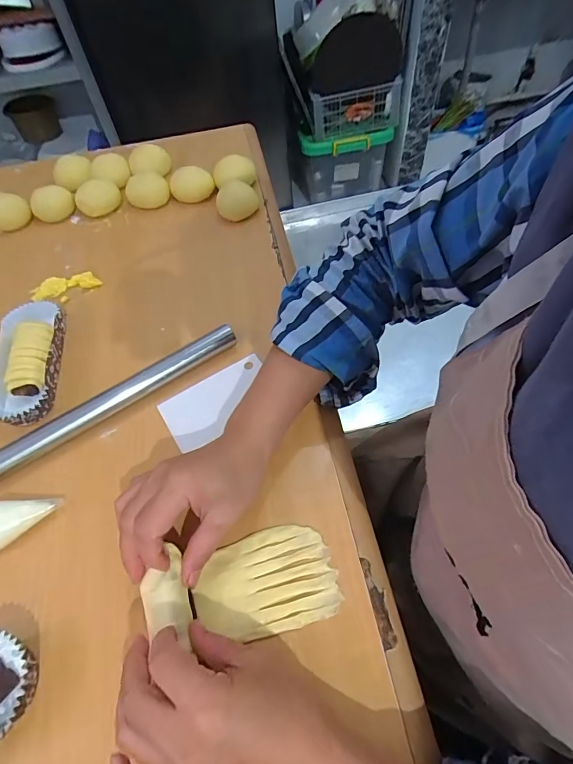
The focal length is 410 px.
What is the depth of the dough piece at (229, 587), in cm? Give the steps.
Edges: (142, 604), (338, 573)
Physical span ≈ 14.7 cm
Apparent span = √((338 - 142)² + (604 - 573)²) = 198 px
Distance from the camera = focal length · physical span / apparent span = 410 · 14.7 / 198 = 30.4 cm
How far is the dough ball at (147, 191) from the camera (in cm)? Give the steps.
Edges: (124, 191), (170, 191)
Physical span ≈ 6.5 cm
Apparent span = 170 - 124 = 46 px
Distance from the camera = focal length · physical span / apparent span = 410 · 6.5 / 46 = 57.9 cm
